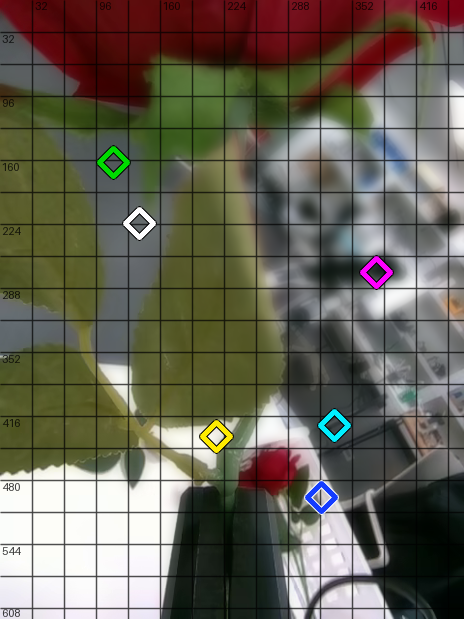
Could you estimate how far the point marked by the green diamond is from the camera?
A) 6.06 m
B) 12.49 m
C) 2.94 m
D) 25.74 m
C
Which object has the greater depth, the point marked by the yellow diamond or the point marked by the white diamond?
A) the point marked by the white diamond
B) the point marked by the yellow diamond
A
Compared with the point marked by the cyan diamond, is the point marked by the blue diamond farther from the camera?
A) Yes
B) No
B
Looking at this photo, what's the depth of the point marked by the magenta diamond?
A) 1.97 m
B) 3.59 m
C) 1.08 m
A
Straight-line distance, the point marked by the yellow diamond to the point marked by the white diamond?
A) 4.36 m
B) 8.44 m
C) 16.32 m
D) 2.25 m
D
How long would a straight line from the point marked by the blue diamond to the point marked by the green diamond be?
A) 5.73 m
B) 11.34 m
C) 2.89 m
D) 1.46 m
C
